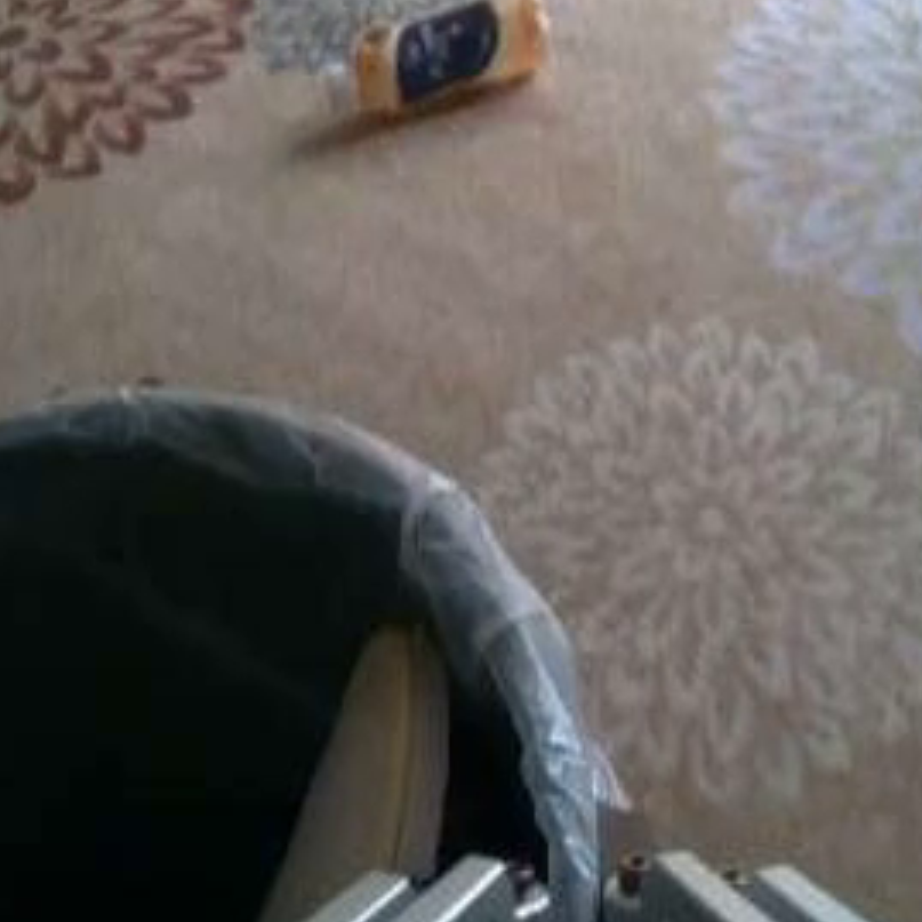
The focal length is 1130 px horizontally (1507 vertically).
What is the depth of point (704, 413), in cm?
83.1
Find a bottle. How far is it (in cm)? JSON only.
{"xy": [484, 46], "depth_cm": 108.1}
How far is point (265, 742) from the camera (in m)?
0.244
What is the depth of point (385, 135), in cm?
108.3
